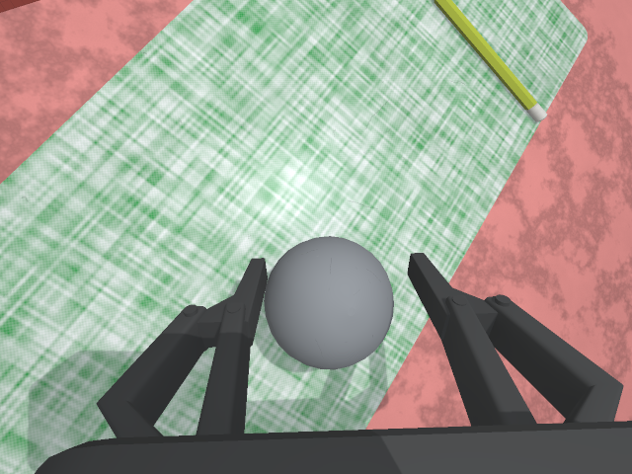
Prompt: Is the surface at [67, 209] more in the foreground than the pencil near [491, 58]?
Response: Yes.

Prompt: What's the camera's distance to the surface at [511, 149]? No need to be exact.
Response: 22 centimetres.

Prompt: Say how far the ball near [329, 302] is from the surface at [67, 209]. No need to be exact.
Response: 15 centimetres.

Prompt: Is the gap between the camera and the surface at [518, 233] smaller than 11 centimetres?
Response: No.

